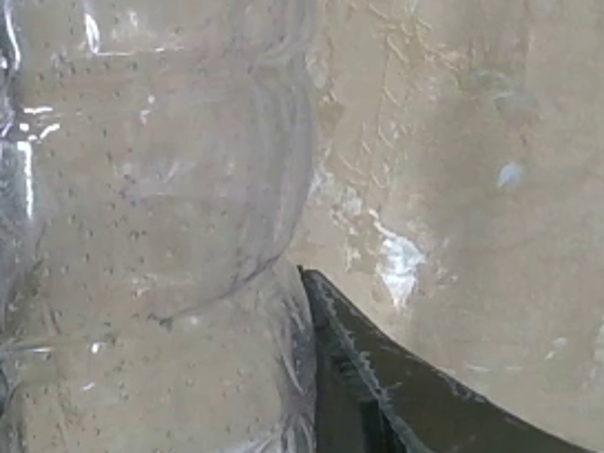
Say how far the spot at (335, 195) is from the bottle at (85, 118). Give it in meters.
That's roughly 0.230 m.

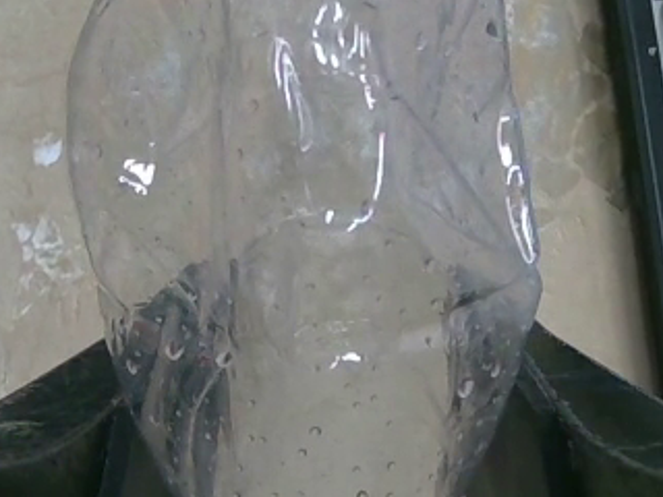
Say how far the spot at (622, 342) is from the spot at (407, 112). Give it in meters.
That's roughly 0.253 m.

